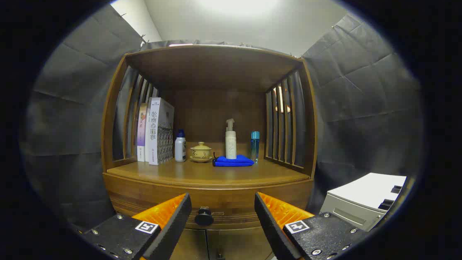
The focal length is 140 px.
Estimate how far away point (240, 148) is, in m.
0.62
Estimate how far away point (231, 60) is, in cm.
34.3
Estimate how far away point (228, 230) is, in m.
0.25
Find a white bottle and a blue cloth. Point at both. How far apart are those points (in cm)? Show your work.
White bottle: at (230, 133), depth ≈ 53.1 cm
Blue cloth: at (223, 162), depth ≈ 44.4 cm
Gap across the image ≈ 11.7 cm
Depth gap = 53.1 − 44.4 = 8.7 cm
Total distance = √(gap across the image² + depth gap²) = √(11.7² + 8.7²) = 14.6 cm
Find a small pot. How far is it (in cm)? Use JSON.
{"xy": [201, 151], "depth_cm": 48.1}
